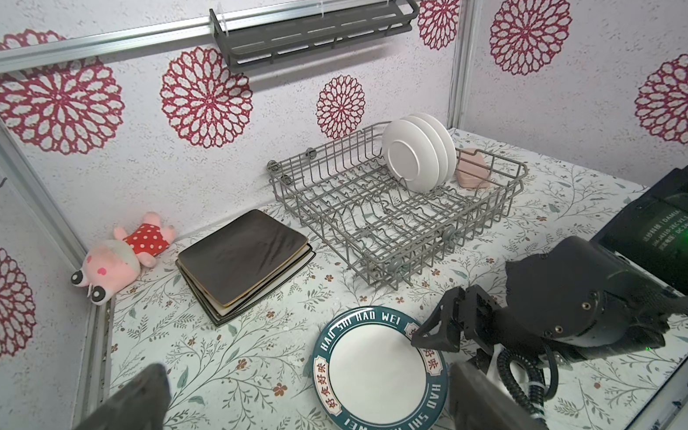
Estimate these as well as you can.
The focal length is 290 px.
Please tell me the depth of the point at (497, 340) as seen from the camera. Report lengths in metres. Approx. 0.316 metres.
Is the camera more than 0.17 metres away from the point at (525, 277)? Yes.
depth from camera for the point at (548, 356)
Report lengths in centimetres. Approx. 28.7 centimetres.
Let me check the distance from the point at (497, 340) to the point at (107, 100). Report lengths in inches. Approx. 29.6 inches.
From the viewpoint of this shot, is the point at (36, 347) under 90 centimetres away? Yes.
